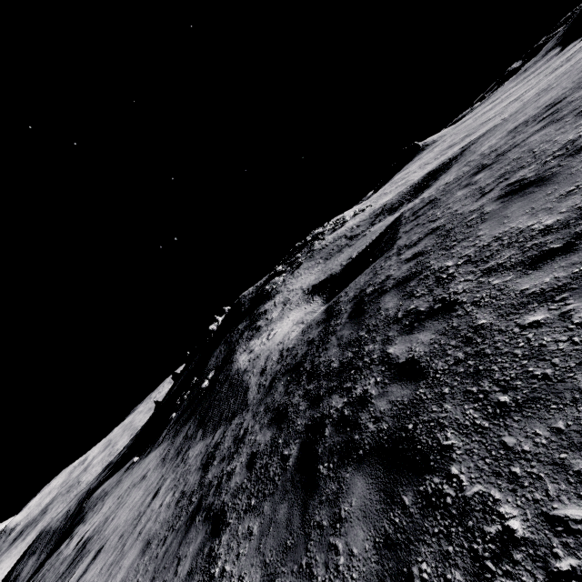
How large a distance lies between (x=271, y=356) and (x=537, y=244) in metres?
11.0

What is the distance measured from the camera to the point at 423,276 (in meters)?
5.64

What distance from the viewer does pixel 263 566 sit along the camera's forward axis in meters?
3.31

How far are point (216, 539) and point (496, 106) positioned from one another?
5927 centimetres

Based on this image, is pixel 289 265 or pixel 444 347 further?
pixel 289 265

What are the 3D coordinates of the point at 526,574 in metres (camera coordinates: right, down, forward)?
(1.23, 1.47, 1.51)

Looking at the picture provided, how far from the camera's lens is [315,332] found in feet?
32.6

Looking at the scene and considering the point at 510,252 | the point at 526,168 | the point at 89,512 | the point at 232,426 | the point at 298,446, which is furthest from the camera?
the point at 89,512

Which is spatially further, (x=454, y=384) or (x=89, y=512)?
(x=89, y=512)

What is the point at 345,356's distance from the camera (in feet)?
19.3

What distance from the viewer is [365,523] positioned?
8.47 ft

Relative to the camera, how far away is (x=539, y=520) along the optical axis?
162cm

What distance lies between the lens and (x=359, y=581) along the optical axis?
2.24m

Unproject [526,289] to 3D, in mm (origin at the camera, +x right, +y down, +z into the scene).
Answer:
(2469, -14, 3045)

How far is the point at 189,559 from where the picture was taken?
4.96 m

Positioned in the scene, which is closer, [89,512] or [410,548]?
[410,548]

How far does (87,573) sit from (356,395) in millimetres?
12153

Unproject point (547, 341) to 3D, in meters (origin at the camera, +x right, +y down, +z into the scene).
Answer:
(2.09, 0.41, 2.37)

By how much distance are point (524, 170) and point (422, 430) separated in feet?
19.5

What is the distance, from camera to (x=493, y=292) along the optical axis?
3.47 meters

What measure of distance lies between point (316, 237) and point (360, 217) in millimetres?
7896

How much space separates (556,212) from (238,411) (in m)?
10.3

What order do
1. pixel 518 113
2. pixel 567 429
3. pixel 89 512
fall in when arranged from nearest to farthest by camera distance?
1. pixel 567 429
2. pixel 518 113
3. pixel 89 512
